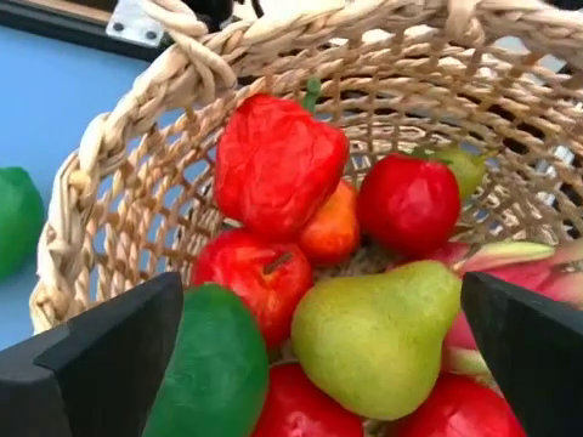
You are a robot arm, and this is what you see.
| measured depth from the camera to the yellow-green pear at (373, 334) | 0.193m |
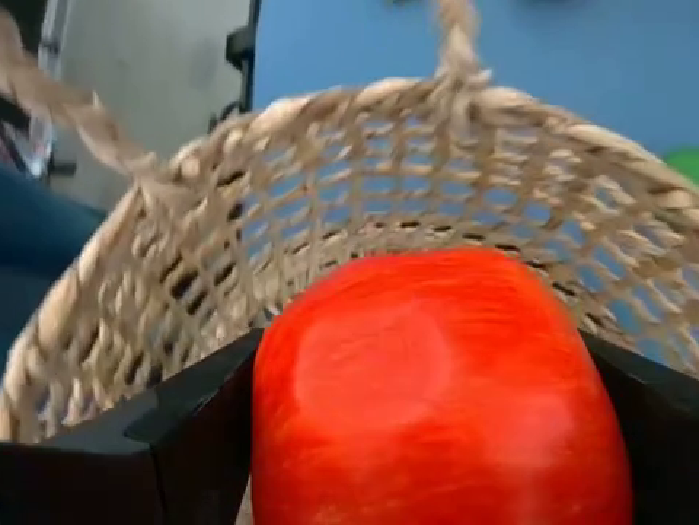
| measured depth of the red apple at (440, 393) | 0.067m |
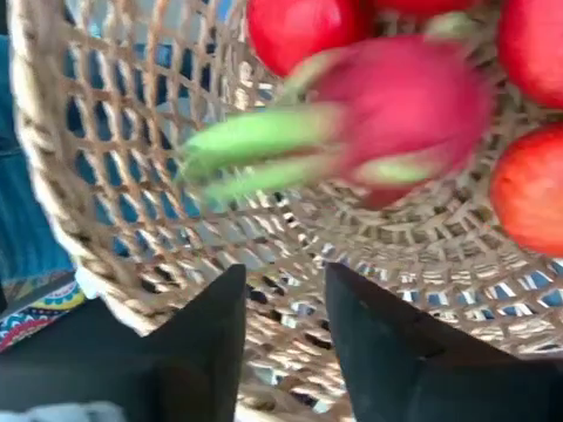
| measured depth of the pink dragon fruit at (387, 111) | 0.172m |
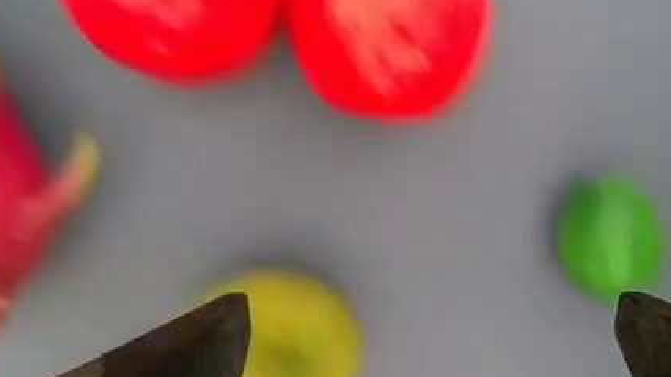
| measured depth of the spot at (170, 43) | 0.181m |
